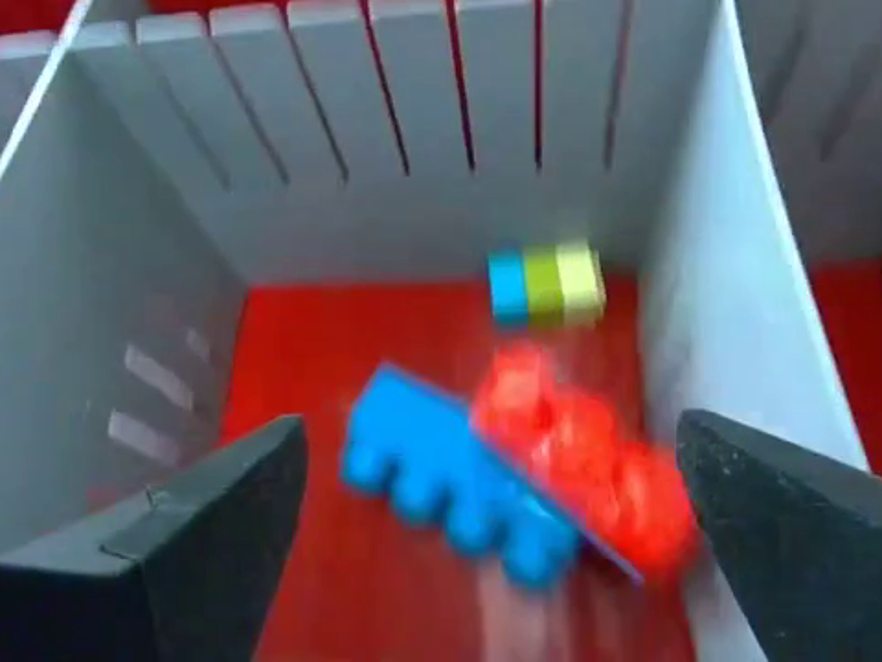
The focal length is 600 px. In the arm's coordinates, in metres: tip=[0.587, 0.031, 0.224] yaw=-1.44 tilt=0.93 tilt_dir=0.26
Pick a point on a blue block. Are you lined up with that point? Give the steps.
Blue block: pixel (449, 482)
Going straight down, the gripper lands at: (539, 603)
Gap right in the picture: about -0.035 m
Gap up in the picture: about 0.047 m
Picture right, in the arm's axes = (cos(yaw), sin(yaw)) = (cos(-1.44), sin(-1.44)) = (0.130, -0.991)
Picture up, in the arm's axes = (-sin(yaw), cos(yaw)) = (0.991, 0.130)
Move = gap right * picture right + gap up * picture up = -0.035 * (0.130, -0.991) + 0.047 * (0.991, 0.130) = (0.042, 0.041) m
Target = tip + move = (0.587, 0.031) + (0.042, 0.041) = (0.629, 0.072) m
Distance to move = sqrt(0.042^2 + 0.041^2) = 0.059 m
Lined up (within 0.02 m)? 0.059 >= 0.02, so no
